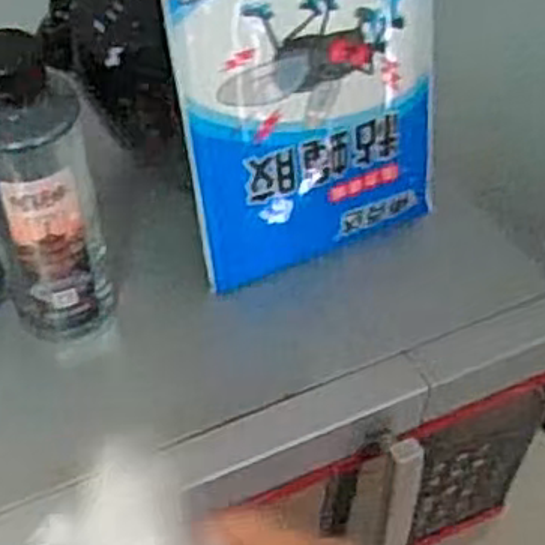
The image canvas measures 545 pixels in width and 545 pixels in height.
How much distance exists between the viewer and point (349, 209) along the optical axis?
0.558 meters

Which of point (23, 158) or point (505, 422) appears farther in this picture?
point (505, 422)

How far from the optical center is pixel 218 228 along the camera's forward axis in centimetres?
52.4

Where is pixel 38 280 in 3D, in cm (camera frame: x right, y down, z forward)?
(-11.8, 0.4, 48.5)

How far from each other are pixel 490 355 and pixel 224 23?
0.238 meters

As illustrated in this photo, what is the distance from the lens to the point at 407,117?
1.780 feet

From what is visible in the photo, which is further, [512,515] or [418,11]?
[512,515]

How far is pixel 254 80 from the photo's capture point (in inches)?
19.00

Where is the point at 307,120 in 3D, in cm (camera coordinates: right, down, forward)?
(1.8, -7.9, 51.2)

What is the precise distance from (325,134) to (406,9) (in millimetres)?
75

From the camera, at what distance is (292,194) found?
20.94 inches

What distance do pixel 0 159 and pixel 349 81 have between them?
0.611 feet

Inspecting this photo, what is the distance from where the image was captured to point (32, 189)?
436mm

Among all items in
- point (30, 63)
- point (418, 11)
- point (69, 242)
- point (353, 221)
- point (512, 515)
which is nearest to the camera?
point (30, 63)

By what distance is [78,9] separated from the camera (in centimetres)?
53.3

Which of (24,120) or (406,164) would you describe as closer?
(24,120)

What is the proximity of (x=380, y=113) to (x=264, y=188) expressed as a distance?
0.074 meters

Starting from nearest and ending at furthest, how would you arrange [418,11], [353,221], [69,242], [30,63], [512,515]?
1. [30,63]
2. [69,242]
3. [418,11]
4. [353,221]
5. [512,515]

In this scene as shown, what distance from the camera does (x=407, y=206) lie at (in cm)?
58.1

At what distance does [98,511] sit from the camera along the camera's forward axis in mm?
279

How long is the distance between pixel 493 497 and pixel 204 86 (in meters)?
0.366

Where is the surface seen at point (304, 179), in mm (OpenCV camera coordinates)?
(17, -50, 531)

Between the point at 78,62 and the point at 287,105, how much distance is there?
0.407 ft
